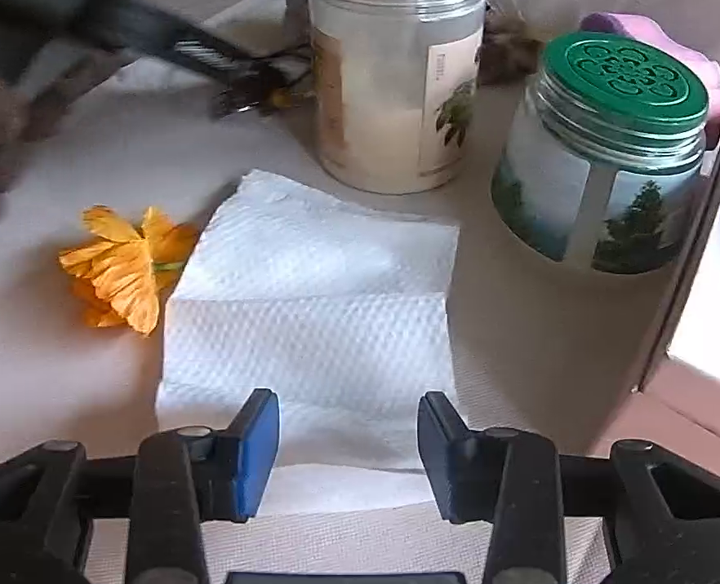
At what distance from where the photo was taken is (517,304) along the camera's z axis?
0.754 feet

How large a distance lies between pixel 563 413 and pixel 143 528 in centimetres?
16.4

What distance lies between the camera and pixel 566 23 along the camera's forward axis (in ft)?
1.131

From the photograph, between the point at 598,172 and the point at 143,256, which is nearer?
the point at 598,172

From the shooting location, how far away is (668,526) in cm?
6.5

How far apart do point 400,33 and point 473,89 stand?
52 mm

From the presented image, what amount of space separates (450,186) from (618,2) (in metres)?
0.178

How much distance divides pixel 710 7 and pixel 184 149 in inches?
12.17

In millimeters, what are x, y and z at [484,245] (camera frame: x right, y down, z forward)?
(52, -19, 251)

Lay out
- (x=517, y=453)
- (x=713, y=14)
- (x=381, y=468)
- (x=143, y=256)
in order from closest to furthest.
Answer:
1. (x=517, y=453)
2. (x=381, y=468)
3. (x=143, y=256)
4. (x=713, y=14)

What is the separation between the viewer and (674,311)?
0.489ft

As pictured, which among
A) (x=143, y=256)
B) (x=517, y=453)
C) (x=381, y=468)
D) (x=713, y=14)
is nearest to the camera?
(x=517, y=453)

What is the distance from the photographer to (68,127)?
0.311 m

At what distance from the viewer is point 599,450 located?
0.165m

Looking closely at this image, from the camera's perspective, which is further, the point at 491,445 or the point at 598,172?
the point at 598,172

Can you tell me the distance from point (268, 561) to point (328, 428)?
0.155 ft

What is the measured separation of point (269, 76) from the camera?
0.893ft

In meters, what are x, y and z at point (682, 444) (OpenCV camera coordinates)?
(0.086, 0.041, 0.142)

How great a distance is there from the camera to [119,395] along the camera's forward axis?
0.201 meters

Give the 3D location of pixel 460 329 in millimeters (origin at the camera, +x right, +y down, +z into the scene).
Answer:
(37, 14, 222)

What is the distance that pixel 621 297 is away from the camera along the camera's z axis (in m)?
0.231

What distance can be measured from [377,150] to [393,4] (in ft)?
0.217

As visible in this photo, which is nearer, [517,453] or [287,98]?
[517,453]
